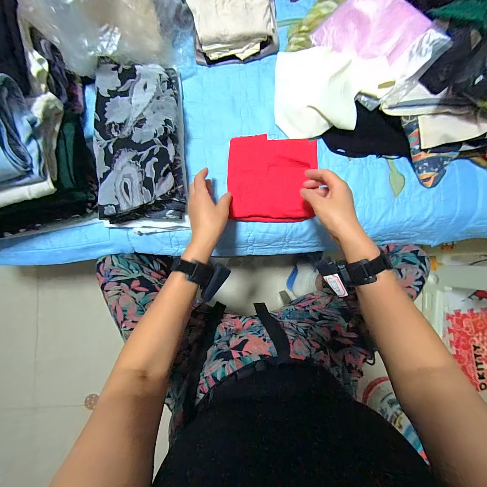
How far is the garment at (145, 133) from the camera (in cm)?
42.2
